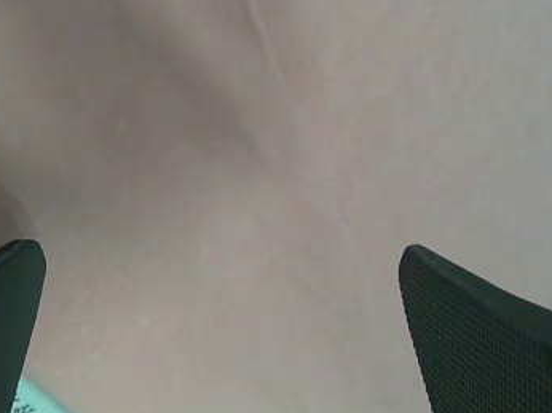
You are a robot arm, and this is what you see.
Input: What's the left-right separation from the fingertips to the pink cloth located at x=232, y=48? (Unit: centimeters)
Output: Right: 0.4 cm.
Input: how much further forward from the gripper tips to the pink cloth located at x=232, y=48
[A] 2.8 cm [B] 0.7 cm [C] 5.4 cm [D] 1.4 cm
Output: C
